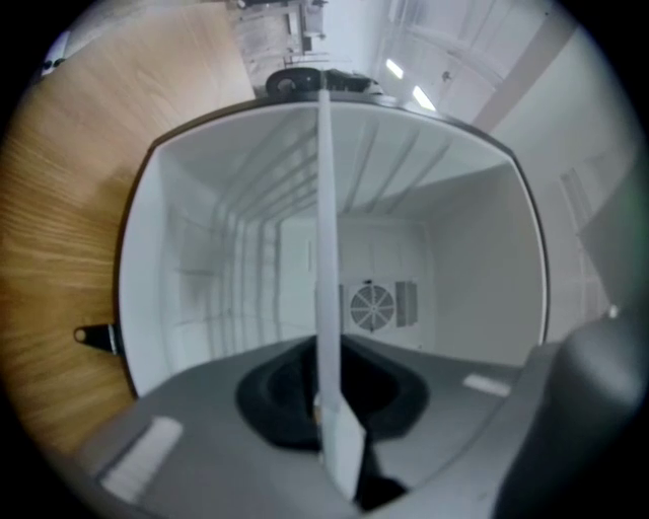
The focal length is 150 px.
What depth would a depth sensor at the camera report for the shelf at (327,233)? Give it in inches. About 3.4 inches.
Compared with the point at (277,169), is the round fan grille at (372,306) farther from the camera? Yes.
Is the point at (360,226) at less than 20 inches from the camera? Yes.
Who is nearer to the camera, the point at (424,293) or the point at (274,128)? The point at (274,128).
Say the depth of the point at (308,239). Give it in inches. About 10.8 inches.
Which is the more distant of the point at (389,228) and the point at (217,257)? The point at (389,228).
